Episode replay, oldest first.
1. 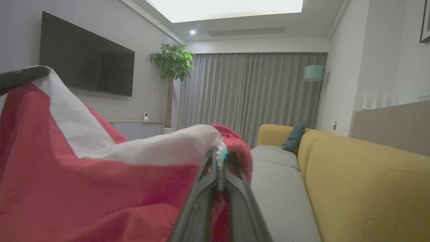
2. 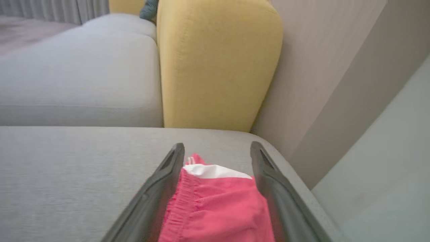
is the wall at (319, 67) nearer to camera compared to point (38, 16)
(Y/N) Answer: Y
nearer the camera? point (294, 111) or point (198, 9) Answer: Should be point (198, 9).
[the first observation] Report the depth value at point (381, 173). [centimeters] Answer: I'd say 43cm.
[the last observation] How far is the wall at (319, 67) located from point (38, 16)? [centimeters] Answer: Best guess: 410cm.
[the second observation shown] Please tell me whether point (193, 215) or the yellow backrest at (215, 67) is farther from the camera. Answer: The yellow backrest at (215, 67), I'd say.
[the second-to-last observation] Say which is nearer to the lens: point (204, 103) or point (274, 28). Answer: It looks like point (274, 28) is nearer.
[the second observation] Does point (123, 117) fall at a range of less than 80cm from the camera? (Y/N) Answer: Y
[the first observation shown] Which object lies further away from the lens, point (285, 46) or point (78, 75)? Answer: Point (285, 46), by depth.
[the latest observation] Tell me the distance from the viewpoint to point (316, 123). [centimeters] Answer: Roughly 40cm from the viewpoint.
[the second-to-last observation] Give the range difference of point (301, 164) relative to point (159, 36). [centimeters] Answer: Looks like -194cm.
